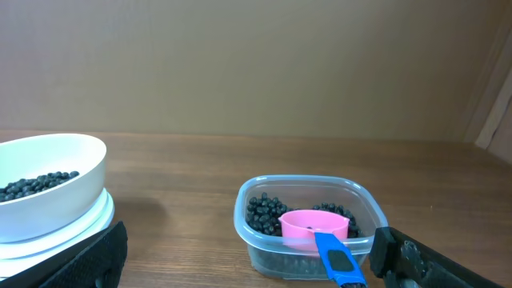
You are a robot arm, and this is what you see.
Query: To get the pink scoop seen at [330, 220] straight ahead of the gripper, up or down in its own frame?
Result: down
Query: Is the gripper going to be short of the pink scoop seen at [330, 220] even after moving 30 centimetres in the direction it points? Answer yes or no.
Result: No
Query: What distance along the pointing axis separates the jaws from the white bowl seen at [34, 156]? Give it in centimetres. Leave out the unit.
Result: 24.5
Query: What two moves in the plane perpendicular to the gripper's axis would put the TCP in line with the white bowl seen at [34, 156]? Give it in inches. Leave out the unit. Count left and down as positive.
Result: (12.1, 3.7)
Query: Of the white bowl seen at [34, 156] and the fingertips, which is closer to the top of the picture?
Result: The white bowl seen at [34, 156]
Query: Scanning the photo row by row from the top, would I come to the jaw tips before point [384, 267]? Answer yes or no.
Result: Yes
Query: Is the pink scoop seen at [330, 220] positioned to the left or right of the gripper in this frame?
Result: right
